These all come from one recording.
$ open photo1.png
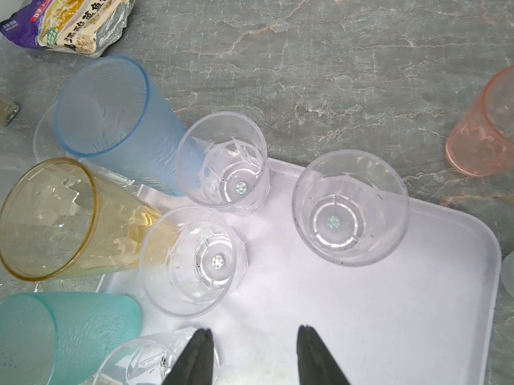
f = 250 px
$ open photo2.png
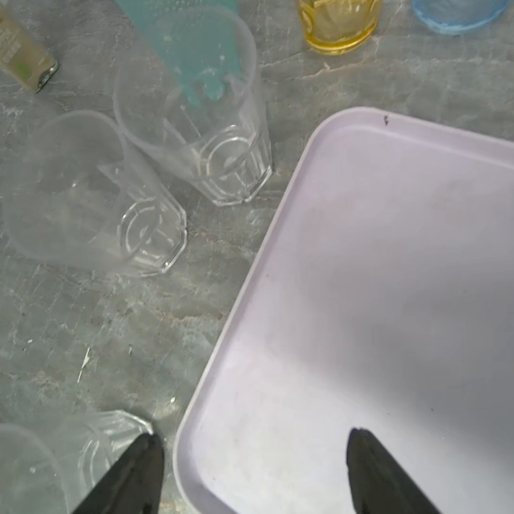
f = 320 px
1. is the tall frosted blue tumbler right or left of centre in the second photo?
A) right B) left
A) right
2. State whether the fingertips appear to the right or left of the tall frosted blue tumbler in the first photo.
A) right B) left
A) right
